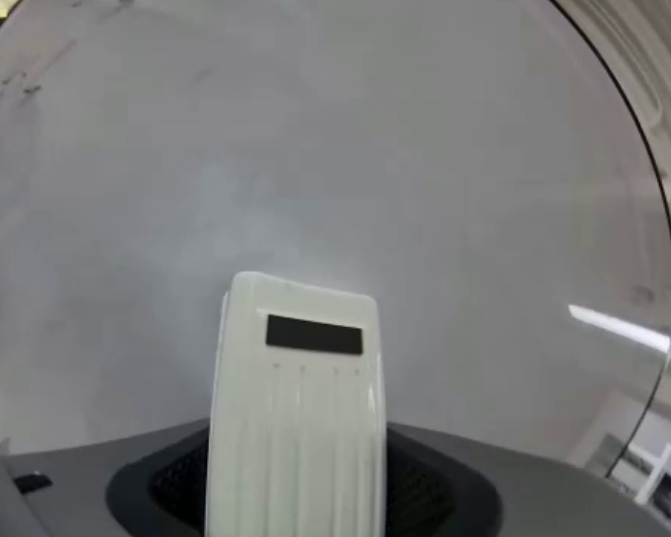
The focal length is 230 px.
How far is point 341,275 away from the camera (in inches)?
3.80

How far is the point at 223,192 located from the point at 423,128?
0.095 meters

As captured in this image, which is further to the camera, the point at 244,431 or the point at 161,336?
the point at 161,336

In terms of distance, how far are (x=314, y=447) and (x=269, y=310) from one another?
48 mm

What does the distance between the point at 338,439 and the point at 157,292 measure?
0.093 metres

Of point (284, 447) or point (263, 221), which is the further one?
point (263, 221)

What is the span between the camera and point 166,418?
81 millimetres

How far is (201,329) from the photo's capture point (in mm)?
86

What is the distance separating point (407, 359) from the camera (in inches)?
4.04

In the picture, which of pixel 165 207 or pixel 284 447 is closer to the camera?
pixel 284 447

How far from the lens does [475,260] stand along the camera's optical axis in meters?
0.108

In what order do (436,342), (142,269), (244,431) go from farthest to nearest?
(436,342)
(142,269)
(244,431)

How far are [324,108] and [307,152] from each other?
0.077ft

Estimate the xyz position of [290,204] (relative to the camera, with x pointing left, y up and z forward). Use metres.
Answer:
(0.018, 0.026, 0.092)

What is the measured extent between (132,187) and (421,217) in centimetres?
13.0

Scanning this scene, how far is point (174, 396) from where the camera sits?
0.083 meters

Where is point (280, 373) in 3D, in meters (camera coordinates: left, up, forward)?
(0.017, -0.033, 0.067)

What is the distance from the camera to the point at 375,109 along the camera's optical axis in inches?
3.87

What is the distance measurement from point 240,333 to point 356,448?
5.6 cm

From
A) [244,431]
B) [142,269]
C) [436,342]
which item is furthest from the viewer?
[436,342]

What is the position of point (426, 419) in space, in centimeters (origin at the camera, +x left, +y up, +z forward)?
(-5.0, -7.8, 10.5)

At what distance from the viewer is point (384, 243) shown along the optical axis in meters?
0.100

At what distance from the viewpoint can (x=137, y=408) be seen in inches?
3.08
